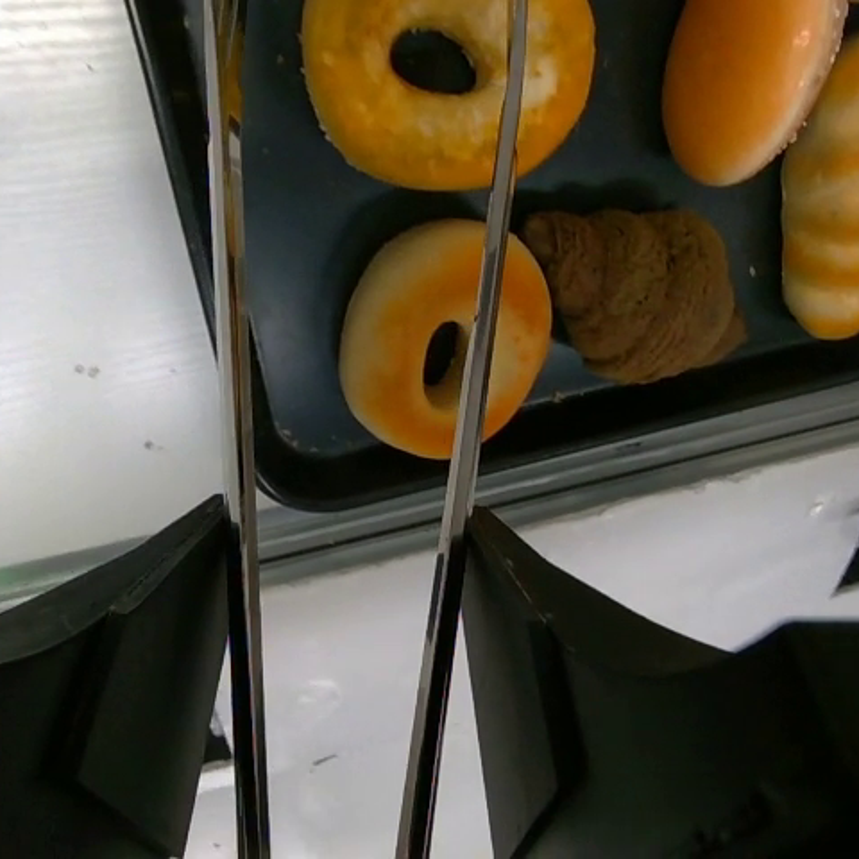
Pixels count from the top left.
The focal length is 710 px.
1. When swapping the brown croissant and the striped roll, which object travels toward the left of the frame: the striped roll or the brown croissant?
The striped roll
2. If the striped roll tows the brown croissant behind it, which way is the pair heading in the image, left or right?
Right
